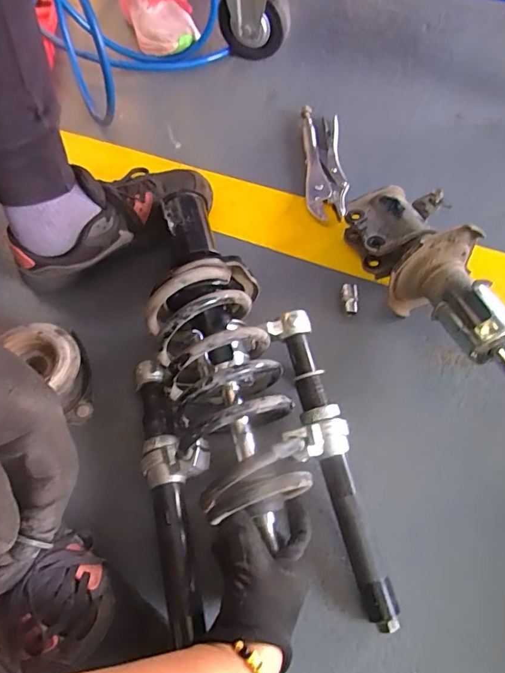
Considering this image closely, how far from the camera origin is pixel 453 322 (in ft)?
1.61

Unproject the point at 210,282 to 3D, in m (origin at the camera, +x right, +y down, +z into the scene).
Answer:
(-0.048, -0.061, 0.517)

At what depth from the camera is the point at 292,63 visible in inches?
32.22

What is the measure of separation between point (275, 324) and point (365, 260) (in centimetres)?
17.7

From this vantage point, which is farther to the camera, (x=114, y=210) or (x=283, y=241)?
(x=283, y=241)

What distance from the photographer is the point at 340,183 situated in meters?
0.67

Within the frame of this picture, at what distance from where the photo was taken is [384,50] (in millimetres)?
815

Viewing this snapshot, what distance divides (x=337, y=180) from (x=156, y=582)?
576 millimetres

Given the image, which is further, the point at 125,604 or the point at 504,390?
the point at 504,390

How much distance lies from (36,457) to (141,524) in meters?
0.33

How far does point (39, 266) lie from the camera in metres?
0.57

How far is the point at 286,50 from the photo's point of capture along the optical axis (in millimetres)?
818

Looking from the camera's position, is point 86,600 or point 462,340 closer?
point 86,600

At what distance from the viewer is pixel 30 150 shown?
18.32 inches

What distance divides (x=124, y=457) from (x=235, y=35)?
719mm

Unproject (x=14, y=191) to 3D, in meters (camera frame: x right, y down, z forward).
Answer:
(-0.256, -0.156, 0.492)

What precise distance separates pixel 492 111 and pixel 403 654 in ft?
2.48

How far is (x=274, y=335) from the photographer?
498mm

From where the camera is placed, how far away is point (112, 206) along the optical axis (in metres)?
0.57

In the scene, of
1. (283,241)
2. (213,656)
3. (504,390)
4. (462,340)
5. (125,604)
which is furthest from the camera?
(283,241)

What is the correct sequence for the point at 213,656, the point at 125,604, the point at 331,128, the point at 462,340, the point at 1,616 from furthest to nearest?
1. the point at 331,128
2. the point at 462,340
3. the point at 125,604
4. the point at 1,616
5. the point at 213,656

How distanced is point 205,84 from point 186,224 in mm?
407

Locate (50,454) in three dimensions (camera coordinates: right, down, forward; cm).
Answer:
(-10.5, 6.1, 23.9)
